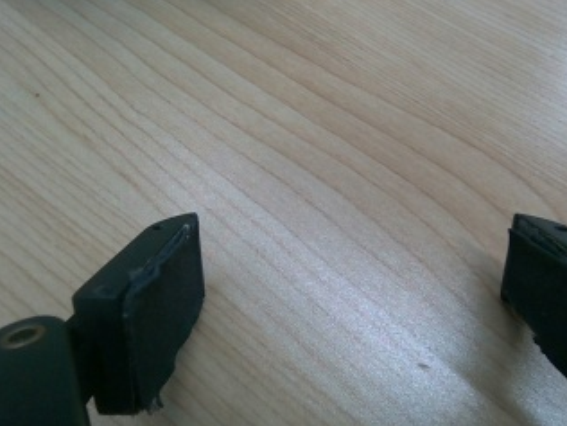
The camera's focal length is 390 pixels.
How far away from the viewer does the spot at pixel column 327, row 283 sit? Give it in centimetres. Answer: Somewhere near 10.3 cm.
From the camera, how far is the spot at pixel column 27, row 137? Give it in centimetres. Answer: The camera is 13.6 cm from the spot at pixel column 27, row 137.
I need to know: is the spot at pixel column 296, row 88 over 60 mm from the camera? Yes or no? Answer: yes
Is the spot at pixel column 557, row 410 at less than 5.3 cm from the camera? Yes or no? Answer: no
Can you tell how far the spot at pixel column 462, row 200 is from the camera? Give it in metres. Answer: 0.111 m, roughly.
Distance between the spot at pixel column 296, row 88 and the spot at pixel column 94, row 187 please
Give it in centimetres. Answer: My estimate is 7.3 cm.
